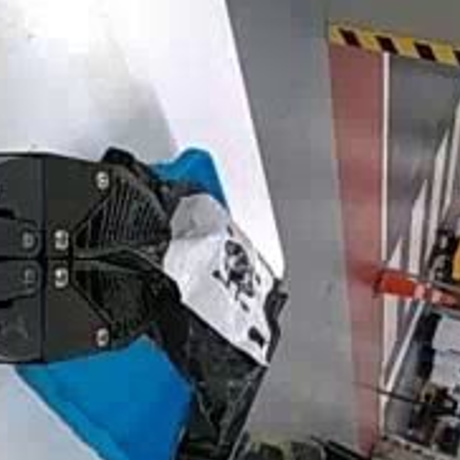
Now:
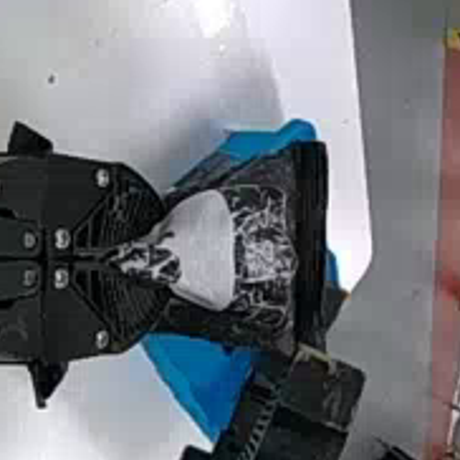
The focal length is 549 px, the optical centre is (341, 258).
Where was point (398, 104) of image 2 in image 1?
[288, 105]
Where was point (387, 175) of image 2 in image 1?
[287, 176]
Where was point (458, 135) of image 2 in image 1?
[351, 128]
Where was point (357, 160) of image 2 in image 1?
[257, 175]
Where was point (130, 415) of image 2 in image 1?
out of view
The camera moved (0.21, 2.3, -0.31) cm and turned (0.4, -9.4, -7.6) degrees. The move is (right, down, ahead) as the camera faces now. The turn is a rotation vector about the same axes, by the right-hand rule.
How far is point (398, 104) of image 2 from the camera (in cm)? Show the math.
In image 1: (288, 105)
Lens distortion: small
With the camera's turn undone = (288, 105) rotated by (-0.4, 9.4, 7.6) degrees = (398, 109)
Parallax in y = 109 - 104 = 5 px, too small to triangulate
Depth ≈ 252.9 cm
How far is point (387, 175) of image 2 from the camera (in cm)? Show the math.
In image 1: (287, 176)
Lens distortion: small
With the camera's turn undone = (287, 176) rotated by (-0.4, 9.4, 7.6) degrees = (388, 180)
Parallax in y = 180 - 175 = 5 px, too small to triangulate
Depth ≈ 273.3 cm
